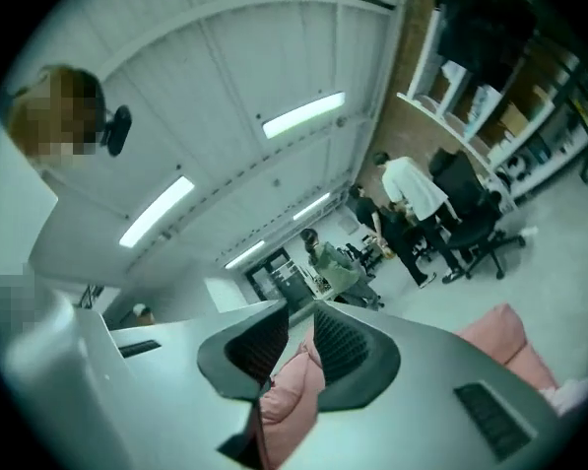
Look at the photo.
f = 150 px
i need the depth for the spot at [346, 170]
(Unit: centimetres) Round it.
410 centimetres.
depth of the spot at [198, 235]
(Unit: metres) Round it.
2.65 metres.
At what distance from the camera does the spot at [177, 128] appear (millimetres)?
1109 millimetres.
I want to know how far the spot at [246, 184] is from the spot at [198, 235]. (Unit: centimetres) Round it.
146 centimetres.
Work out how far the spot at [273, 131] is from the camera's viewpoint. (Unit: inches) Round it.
57 inches.
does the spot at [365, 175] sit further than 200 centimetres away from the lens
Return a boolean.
True
